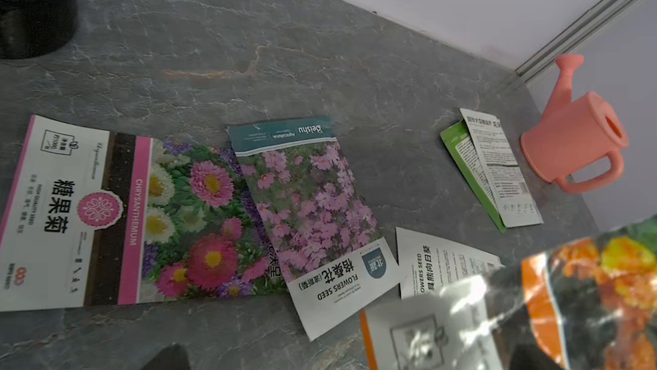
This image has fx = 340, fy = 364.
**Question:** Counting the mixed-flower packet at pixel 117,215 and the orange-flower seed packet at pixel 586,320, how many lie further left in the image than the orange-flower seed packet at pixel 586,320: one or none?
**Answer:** one

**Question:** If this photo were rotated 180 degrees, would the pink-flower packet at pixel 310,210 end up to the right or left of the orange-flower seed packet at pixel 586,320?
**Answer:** right

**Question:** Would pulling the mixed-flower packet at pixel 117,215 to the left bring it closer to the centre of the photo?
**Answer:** no

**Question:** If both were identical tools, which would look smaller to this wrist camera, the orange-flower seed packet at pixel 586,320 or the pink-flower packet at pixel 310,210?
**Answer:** the pink-flower packet

